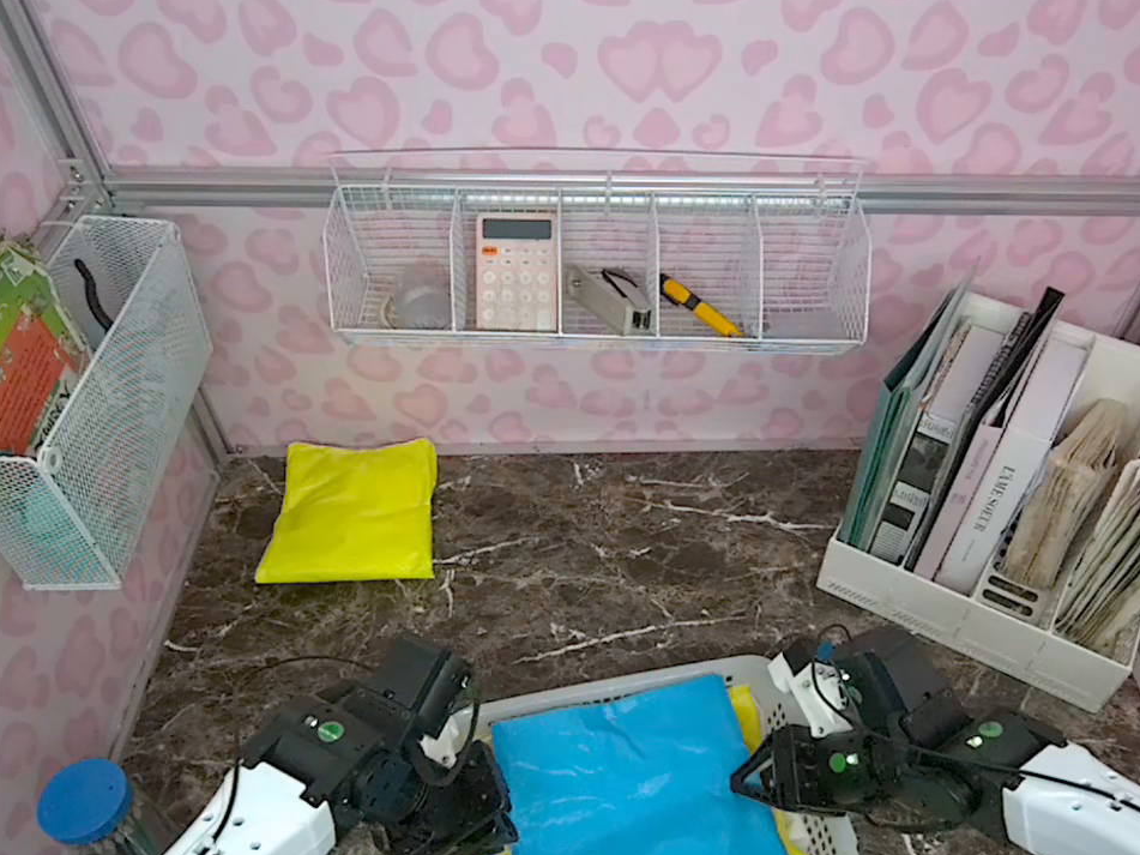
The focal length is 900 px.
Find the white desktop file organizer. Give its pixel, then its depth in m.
(1025, 482), 0.907 m
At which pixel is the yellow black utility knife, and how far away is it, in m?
(675, 289), 1.014 m
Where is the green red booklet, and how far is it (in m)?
(6, 348), 0.748 m
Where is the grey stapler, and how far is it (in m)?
(623, 306), 0.908 m
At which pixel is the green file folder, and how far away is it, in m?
(900, 398), 0.857 m
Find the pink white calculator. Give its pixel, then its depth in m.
(516, 248), 0.966 m
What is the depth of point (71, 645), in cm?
95.3
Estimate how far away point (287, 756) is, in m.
0.535
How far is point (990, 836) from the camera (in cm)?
59.9
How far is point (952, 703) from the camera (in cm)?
66.0
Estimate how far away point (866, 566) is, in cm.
101.2
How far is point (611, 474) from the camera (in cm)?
121.1
